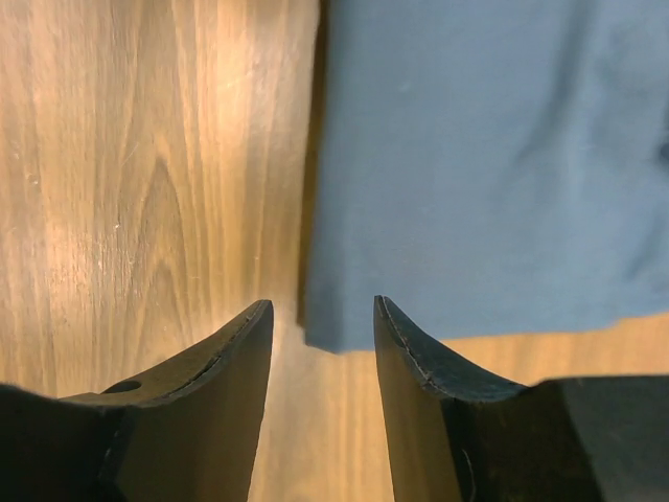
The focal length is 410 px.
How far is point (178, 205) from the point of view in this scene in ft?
0.593

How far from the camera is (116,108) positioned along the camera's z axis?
0.167 m

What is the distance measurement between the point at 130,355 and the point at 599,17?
30.4 centimetres

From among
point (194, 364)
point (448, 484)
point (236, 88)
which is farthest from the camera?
point (236, 88)

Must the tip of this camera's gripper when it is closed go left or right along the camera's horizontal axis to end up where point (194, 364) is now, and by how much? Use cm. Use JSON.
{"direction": "left", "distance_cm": 2.5}

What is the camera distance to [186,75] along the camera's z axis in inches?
6.80

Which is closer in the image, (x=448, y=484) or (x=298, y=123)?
(x=448, y=484)

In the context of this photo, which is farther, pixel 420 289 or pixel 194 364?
pixel 420 289

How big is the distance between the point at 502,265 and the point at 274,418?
0.504 ft

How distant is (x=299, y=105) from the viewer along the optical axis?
18.9 cm

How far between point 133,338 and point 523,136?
22.6 cm

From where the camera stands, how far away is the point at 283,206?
19.5 cm

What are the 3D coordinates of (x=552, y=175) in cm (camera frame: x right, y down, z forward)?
(12.6, -4.6, 24.0)

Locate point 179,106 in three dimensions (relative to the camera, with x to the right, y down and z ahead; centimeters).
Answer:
(-6.7, -6.3, 17.4)

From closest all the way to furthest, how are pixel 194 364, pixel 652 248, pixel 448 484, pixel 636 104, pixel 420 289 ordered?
pixel 448 484, pixel 194 364, pixel 420 289, pixel 636 104, pixel 652 248

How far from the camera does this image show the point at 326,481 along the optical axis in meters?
0.231

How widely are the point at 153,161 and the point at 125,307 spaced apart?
0.065m

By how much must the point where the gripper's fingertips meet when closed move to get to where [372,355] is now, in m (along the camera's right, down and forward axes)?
(0.025, 0.036, 0.077)

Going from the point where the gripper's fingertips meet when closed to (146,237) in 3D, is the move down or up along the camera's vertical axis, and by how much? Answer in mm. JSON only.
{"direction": "up", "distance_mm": 26}

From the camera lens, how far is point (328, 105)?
0.193 meters

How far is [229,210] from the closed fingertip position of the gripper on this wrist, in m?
0.070

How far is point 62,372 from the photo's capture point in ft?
0.583

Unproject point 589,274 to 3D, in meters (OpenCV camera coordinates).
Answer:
(0.163, 0.013, 0.264)

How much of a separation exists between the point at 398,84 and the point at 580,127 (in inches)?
4.73

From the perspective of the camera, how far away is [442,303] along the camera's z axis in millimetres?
232

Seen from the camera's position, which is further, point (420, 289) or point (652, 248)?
point (652, 248)

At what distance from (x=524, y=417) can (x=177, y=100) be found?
178 millimetres
